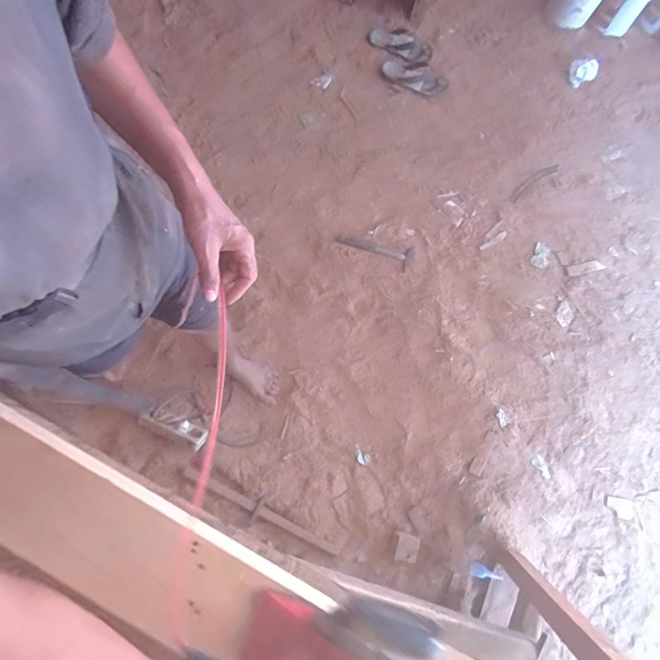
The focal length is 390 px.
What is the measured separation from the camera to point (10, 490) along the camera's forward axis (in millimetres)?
441

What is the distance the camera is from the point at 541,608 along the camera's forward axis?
2.762 feet

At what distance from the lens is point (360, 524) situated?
1146mm

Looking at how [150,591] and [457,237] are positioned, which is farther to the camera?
[457,237]

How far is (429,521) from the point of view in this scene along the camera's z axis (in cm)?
115.8

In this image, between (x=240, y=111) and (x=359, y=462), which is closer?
(x=359, y=462)

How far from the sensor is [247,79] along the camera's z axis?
4.680 ft

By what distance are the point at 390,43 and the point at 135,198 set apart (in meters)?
1.39

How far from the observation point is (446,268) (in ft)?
4.36

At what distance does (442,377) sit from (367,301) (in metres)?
0.34

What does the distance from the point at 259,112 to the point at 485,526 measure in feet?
5.10

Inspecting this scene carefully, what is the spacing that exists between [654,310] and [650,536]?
70.9cm

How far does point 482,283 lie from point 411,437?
22.30 inches

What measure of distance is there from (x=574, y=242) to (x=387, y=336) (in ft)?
2.40

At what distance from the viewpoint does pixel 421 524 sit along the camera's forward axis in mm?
1157

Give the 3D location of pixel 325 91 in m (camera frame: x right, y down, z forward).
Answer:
(-0.017, -0.860, 1.413)

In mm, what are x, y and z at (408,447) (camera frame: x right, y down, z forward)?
(246, 367, 1227)

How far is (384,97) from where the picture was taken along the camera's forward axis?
141.4 centimetres

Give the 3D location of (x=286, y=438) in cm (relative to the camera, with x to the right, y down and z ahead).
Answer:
(-13.3, 33.3, 119.9)

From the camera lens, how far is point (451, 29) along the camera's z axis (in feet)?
4.86

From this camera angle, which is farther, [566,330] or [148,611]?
[566,330]
